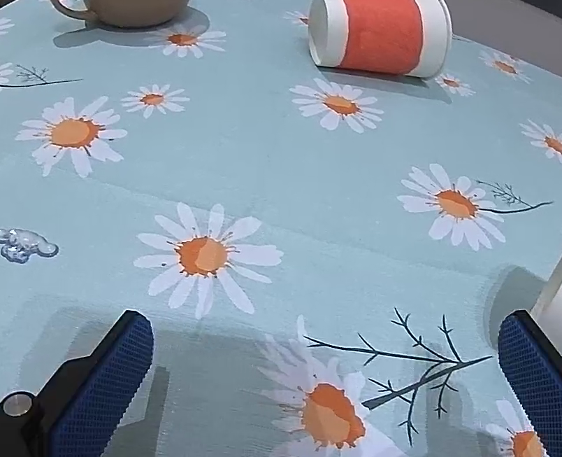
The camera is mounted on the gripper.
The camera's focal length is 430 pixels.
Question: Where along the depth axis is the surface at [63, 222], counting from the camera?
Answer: 6.4 inches

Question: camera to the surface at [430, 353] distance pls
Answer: 5.9 inches

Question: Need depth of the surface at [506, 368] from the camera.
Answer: 4.1 inches

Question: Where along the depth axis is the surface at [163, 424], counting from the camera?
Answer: 4.6 inches

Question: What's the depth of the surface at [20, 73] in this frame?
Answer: 9.2 inches

